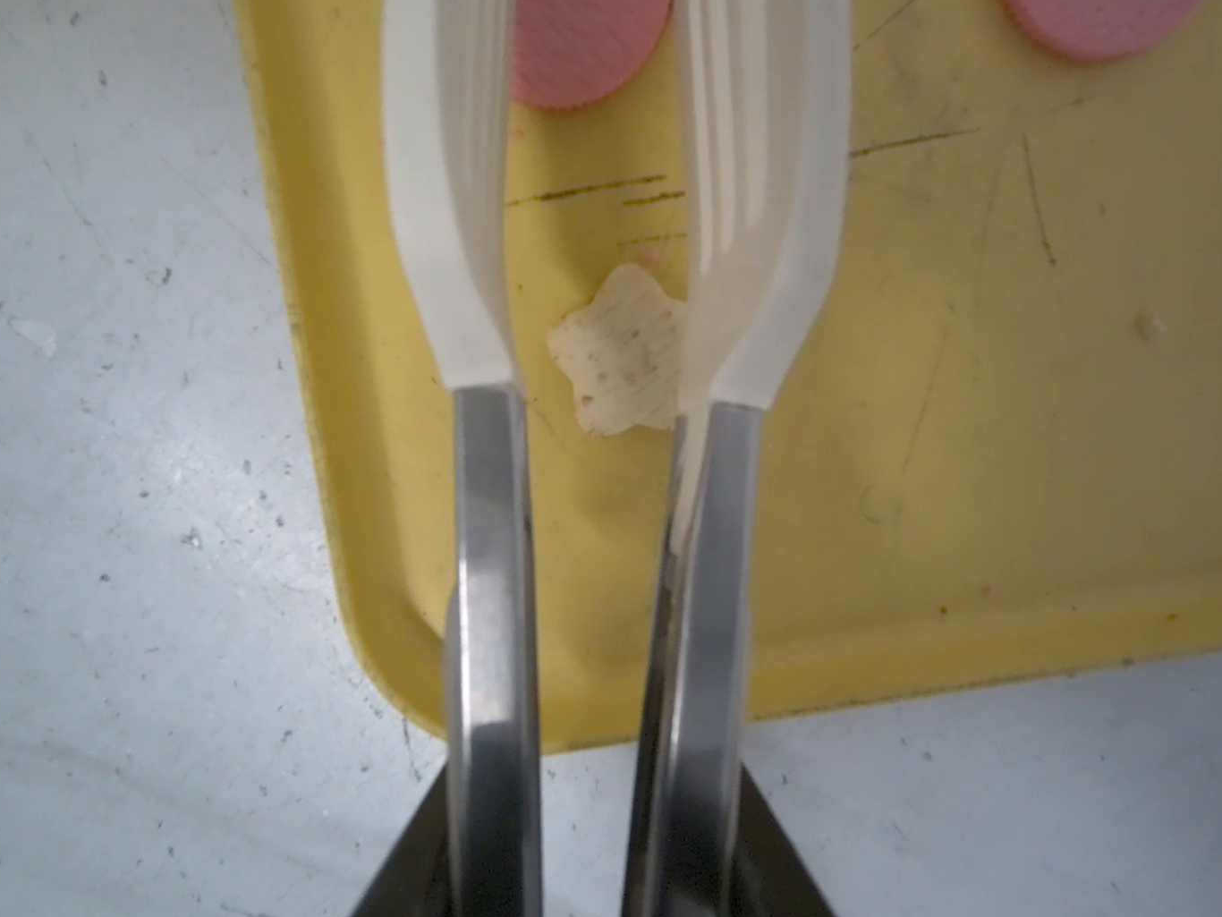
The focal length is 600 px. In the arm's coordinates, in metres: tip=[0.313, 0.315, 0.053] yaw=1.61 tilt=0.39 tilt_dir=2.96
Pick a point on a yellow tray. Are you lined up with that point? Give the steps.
Yellow tray: pixel (1048, 494)
Where the gripper would land: (583, 681)
Gap right in the image: about 0.098 m
Gap up in the image: about 0.037 m
Image right, in the arm's axes = (cos(yaw), sin(yaw)) = (cos(1.61), sin(1.61)) = (-0.039, 0.999)
Image up, in the arm's axes = (-sin(yaw), cos(yaw)) = (-0.999, -0.039)
Move = gap right * image right + gap up * image up = 0.098 * (-0.039, 0.999) + 0.037 * (-0.999, -0.039) = (-0.041, 0.096) m
New position = tip + move = (0.313, 0.315) + (-0.041, 0.096) = (0.272, 0.411) m
Distance to move = sqrt((-0.041)^2 + 0.096^2) = 0.104 m
Lined up (within 0.02 m)? 0.104 >= 0.02, so no
